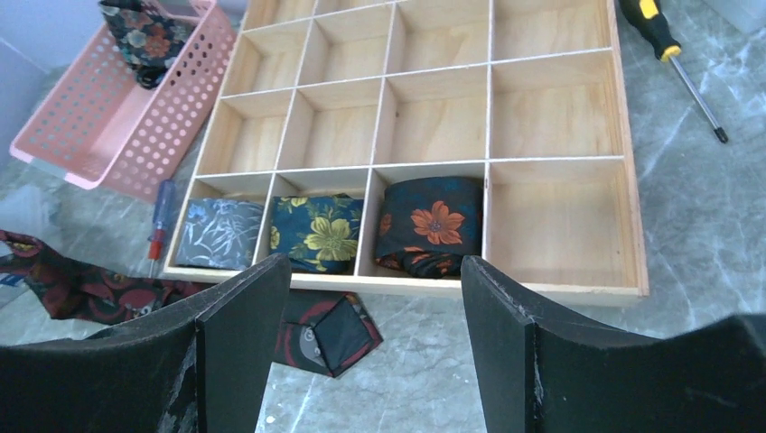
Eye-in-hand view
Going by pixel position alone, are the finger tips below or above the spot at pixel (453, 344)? above
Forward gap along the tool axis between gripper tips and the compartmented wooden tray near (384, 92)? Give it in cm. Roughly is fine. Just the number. 28
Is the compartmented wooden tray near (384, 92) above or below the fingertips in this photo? above
